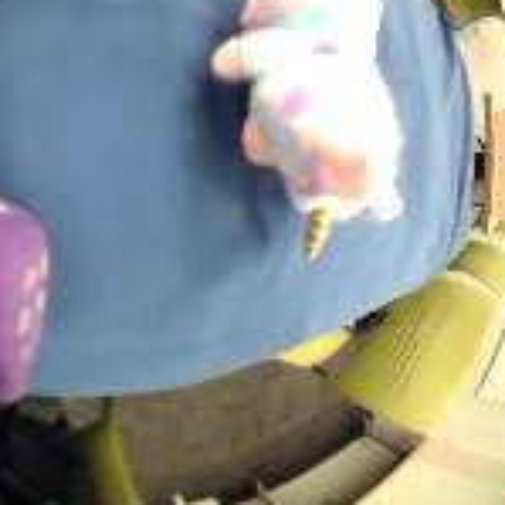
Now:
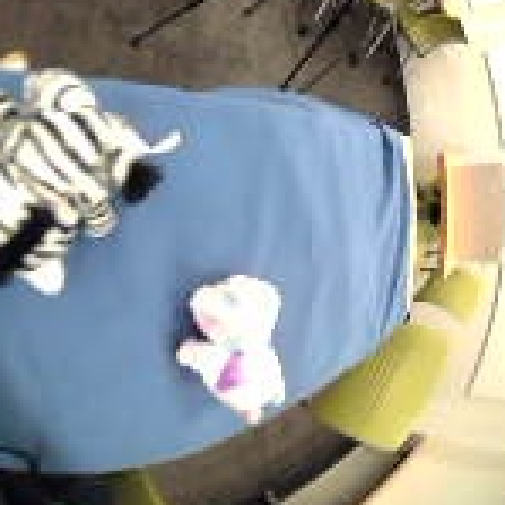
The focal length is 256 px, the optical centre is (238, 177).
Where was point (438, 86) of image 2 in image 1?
[473, 60]
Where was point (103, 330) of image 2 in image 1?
[104, 9]
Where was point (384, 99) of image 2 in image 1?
hidden
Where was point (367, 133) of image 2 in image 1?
out of view
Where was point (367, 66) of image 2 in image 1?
hidden
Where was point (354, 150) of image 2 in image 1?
[414, 1]
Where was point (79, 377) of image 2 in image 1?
[27, 87]
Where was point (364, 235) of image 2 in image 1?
[434, 92]
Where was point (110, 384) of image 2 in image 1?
[74, 118]
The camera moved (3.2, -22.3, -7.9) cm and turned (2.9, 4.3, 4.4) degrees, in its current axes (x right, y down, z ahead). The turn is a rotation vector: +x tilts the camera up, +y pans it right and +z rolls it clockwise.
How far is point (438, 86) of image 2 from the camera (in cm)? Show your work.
Match in image 1: (473, 60)
Lens distortion: too large to triangulate
Depth by eye ≈ 179.9 cm
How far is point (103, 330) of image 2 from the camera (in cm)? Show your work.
Match in image 1: (104, 9)
Lens distortion: too large to triangulate
Depth by eye ≈ 19.4 cm
